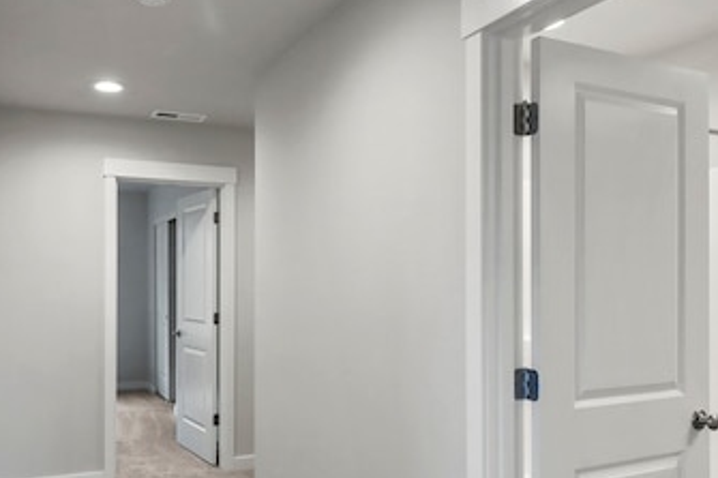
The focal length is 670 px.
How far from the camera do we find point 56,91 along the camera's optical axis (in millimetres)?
3728

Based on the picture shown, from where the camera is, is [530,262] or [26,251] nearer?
[530,262]

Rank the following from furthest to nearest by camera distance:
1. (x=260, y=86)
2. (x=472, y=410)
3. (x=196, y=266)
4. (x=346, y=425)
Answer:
(x=196, y=266) → (x=260, y=86) → (x=346, y=425) → (x=472, y=410)

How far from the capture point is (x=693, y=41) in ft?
10.7

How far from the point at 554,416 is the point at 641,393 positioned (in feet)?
1.20

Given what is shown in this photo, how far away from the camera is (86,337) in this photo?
14.0ft

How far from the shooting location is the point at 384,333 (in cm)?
236

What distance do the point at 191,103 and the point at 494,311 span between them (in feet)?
9.24

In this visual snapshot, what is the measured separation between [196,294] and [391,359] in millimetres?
3127

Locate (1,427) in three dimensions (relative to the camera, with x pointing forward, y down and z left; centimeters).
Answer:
(391, 118, 224)

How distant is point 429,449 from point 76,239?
3.06 meters

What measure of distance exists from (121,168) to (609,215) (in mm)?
3317

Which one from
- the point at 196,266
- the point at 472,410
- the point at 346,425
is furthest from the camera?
the point at 196,266

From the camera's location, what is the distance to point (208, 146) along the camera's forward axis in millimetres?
4706

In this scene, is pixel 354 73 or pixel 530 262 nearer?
pixel 530 262

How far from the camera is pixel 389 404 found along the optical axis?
2320mm

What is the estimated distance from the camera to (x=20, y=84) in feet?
11.8

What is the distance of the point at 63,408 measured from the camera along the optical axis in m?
4.12

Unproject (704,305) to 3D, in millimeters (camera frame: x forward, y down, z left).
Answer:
(2192, 213, -1045)

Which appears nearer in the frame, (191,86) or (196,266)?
(191,86)

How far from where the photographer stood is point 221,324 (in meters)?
4.75

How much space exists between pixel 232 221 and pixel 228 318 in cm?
69

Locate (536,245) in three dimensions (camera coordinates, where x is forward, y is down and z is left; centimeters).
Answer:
(186, 2, -46)
